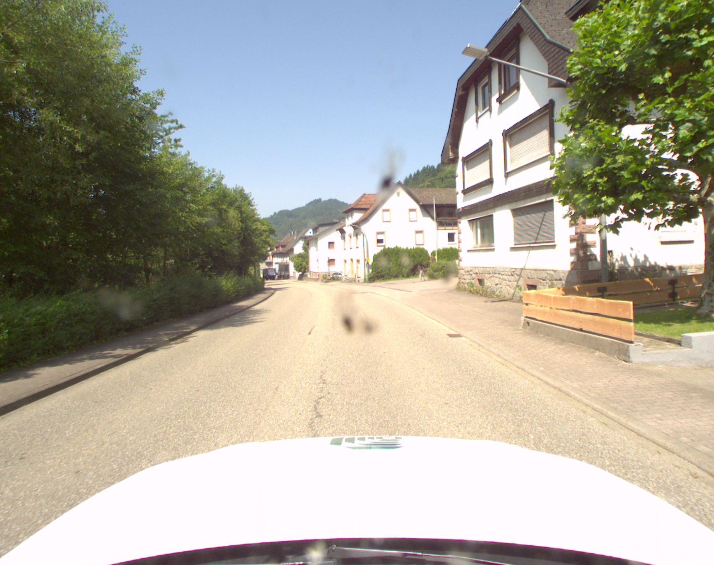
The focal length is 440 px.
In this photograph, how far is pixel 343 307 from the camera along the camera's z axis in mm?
18267

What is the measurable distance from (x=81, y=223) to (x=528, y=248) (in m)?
14.6

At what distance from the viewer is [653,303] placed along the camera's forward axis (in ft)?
34.9

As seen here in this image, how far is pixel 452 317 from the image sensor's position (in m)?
13.3

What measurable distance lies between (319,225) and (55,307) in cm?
7035

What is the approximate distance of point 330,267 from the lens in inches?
3046

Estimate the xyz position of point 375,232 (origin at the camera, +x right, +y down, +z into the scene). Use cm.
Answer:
(222, -600, 5307)

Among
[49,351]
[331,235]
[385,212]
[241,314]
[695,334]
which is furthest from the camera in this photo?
[331,235]

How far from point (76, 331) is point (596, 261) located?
13146mm

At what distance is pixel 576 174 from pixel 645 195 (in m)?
1.24

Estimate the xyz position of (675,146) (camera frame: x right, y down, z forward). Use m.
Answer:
(4.54, -1.92, 6.22)

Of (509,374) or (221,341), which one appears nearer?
(509,374)

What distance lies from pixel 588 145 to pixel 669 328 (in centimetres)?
333

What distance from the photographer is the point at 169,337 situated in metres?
11.2

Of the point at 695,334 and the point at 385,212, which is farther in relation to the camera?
the point at 385,212

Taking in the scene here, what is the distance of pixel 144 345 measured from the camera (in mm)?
10267

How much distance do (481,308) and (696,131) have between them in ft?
29.9

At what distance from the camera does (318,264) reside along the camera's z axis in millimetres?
79623

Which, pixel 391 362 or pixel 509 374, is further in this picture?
pixel 391 362

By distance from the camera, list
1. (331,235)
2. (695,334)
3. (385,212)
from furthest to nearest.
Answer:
(331,235) > (385,212) > (695,334)

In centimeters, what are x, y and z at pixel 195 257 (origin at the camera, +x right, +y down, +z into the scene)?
(-1091, -166, 2993)

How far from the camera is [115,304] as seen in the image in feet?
36.6

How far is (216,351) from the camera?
9.28 metres
